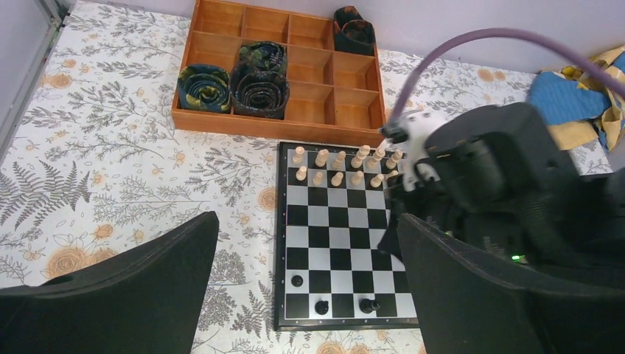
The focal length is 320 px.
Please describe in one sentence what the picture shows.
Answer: The picture shows a black-and-white checkered board with small light and dark pieces on a botanical-patterned surface, near a wooden tray holding dark patterned items, with dark gripper parts in the foreground.
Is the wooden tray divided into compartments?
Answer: Yes, the wooden tray is divided into compartments.
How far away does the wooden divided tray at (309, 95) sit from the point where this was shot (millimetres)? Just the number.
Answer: 573
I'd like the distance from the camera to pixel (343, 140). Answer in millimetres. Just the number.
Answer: 545
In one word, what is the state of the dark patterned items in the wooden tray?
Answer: Rolled
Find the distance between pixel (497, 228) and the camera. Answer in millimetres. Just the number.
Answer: 216
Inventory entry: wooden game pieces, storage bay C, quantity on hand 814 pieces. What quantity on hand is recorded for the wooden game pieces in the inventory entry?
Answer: The recorded quantity on hand is 814 pieces.
